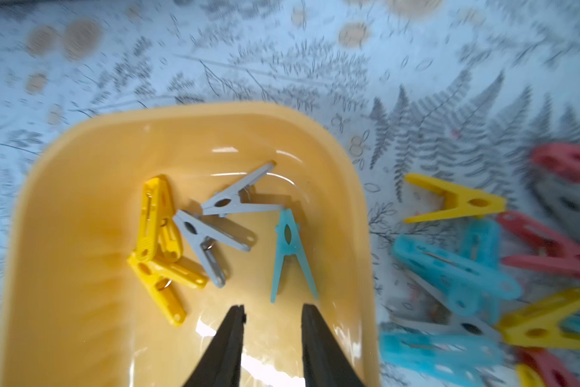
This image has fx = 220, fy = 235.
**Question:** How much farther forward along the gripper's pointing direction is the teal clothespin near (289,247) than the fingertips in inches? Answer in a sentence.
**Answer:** The teal clothespin near (289,247) is 2.0 inches ahead.

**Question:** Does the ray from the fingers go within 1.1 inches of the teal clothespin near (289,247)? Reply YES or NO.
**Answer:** YES

